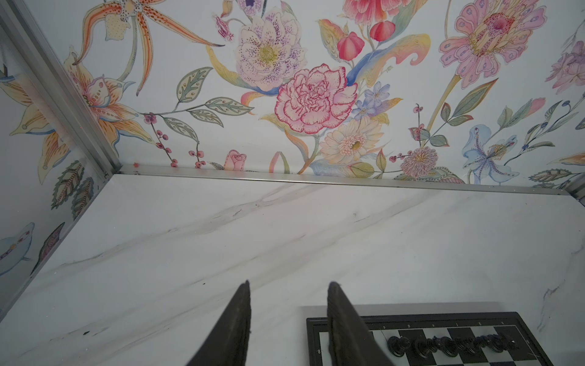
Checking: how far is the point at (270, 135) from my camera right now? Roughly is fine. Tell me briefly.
About 45 centimetres.
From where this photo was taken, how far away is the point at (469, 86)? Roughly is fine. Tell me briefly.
Maybe 40 centimetres.
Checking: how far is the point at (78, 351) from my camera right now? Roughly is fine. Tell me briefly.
25 centimetres, roughly.
